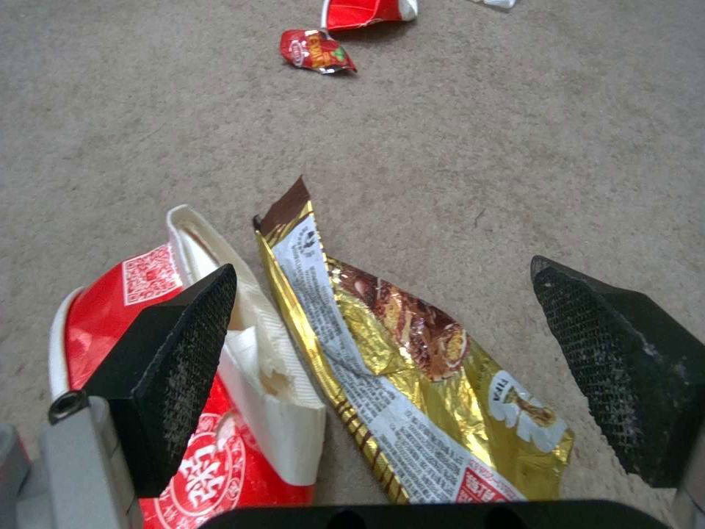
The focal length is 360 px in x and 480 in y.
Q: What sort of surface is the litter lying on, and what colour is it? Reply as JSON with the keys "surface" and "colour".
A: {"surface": "plain, flat floor or ground", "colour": "greyish beige"}
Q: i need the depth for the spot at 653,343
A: approximately 3.1 inches
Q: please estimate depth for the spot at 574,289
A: approximately 4.0 inches
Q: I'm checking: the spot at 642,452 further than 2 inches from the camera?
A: yes
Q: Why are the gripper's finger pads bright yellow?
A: They aren't yellow; they're black.
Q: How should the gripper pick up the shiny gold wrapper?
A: Pinch it gently across its middle.
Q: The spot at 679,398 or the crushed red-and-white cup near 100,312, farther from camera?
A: the crushed red-and-white cup near 100,312
